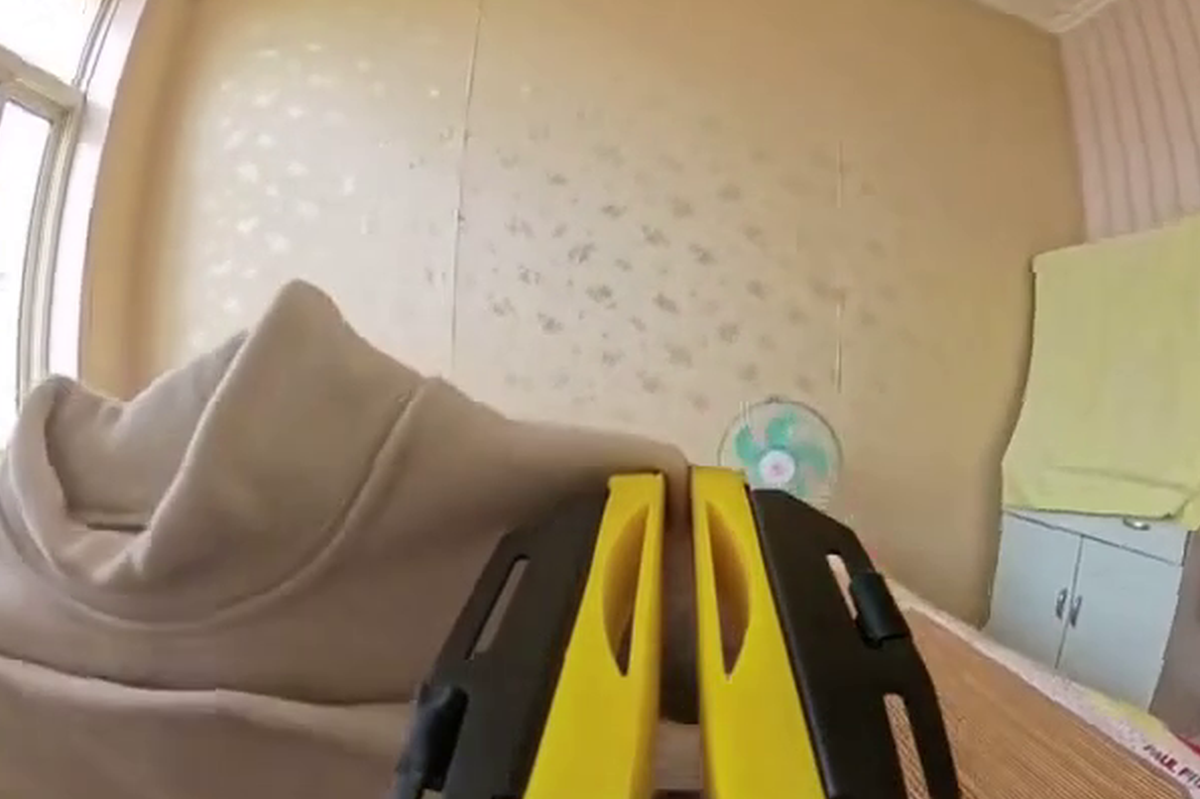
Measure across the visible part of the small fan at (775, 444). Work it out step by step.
True size ≈ 38.3 cm
Endpoints: (731, 432), (840, 463)
Size in the image = √((840 - 731)² + (463 - 432)²) = 113 px
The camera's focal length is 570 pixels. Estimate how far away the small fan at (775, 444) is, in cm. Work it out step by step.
Depth = focal length × true size / size in the image = 570 × 38.3 / 113 = 193.2 cm
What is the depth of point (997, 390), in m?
2.274
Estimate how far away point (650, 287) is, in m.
2.033
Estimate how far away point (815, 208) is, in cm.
208.0
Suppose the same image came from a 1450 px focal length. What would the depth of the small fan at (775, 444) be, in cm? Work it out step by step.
Depth = focal length × true size / size in the image = 1450 × 38.3 / 113 = 491.5 cm
